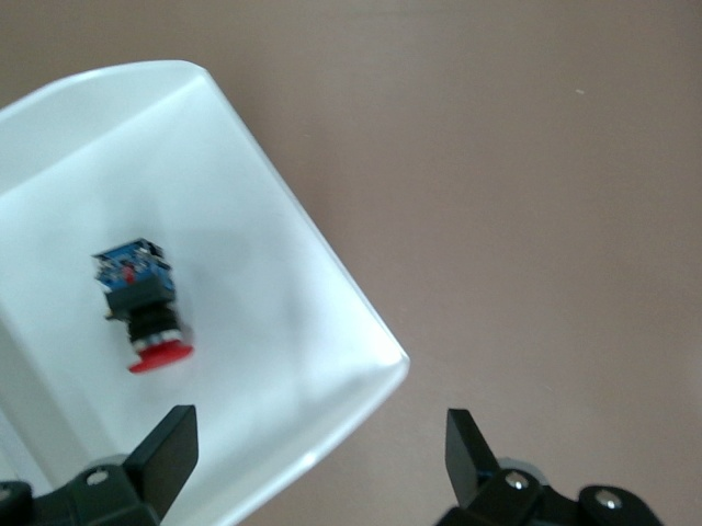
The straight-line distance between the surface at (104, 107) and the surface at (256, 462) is 9.7 inches.
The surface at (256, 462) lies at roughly 10.6 inches from the camera.
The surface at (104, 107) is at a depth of 10.6 inches.
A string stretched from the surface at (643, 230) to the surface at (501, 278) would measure 6.5 inches.
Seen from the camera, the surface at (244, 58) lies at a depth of 17.9 inches.
